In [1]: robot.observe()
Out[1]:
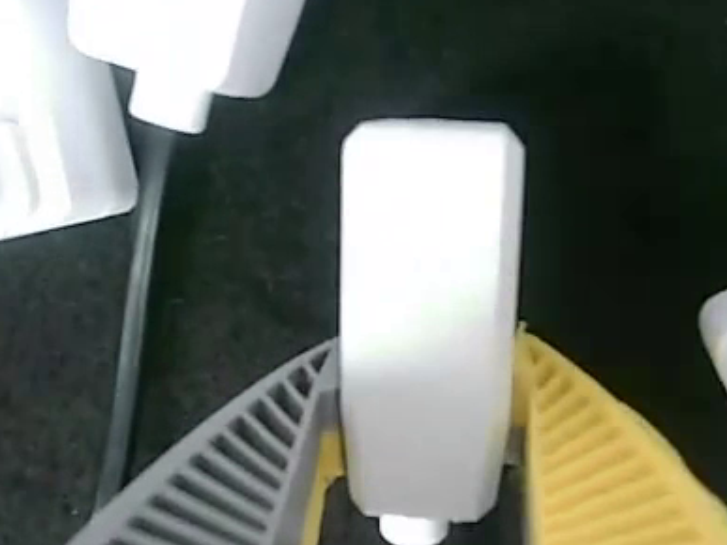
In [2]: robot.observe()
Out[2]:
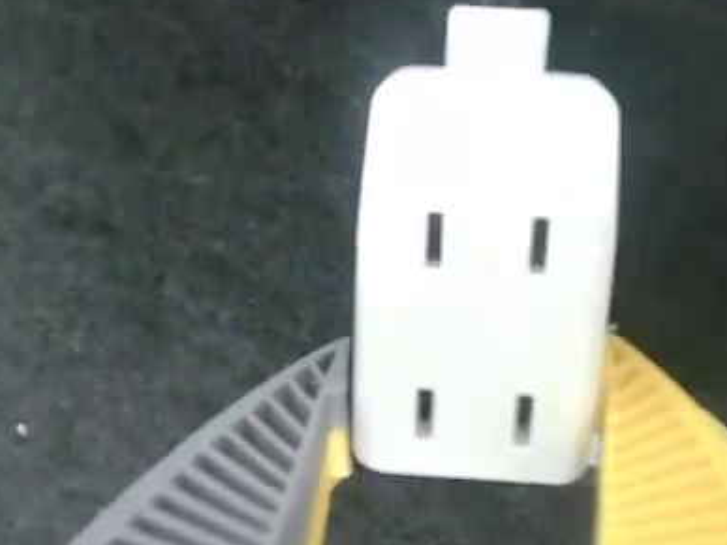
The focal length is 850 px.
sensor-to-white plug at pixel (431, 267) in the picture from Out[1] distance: 103 mm
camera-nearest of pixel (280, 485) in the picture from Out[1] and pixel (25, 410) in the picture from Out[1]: pixel (280, 485) in the picture from Out[1]
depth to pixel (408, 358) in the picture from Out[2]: 107 mm
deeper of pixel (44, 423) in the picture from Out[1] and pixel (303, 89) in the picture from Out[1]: pixel (44, 423) in the picture from Out[1]
